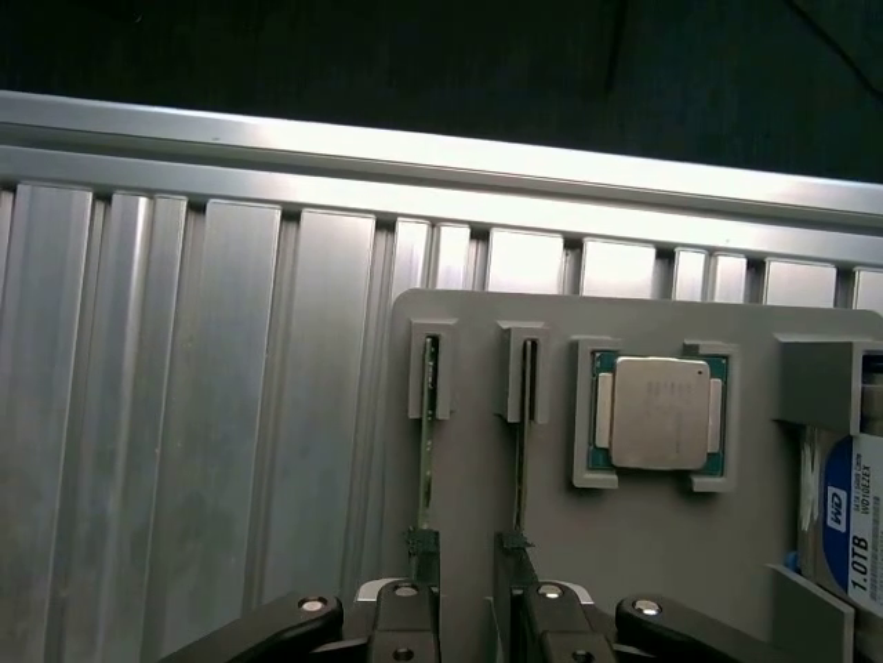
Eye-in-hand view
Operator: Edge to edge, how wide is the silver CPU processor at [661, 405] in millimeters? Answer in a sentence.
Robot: The breadth of the silver CPU processor at [661, 405] is about 38 millimetres.
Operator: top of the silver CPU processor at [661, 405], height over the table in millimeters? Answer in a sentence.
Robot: Measured up from the table, the highest point of the silver CPU processor at [661, 405] is at 21 millimetres.
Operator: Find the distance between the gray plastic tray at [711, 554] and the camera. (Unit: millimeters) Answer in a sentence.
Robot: Relative to the camera, the gray plastic tray at [711, 554] sits at a depth of 221 millimetres.
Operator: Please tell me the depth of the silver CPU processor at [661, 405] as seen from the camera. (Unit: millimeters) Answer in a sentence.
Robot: Measured from the camera, the silver CPU processor at [661, 405] is 207 millimetres away.
